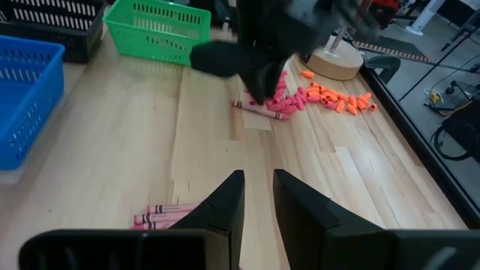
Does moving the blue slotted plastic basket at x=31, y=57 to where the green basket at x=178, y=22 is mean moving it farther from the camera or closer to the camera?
farther
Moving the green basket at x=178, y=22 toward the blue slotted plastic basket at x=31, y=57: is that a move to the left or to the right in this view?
left
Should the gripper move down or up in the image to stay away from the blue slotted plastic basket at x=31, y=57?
down
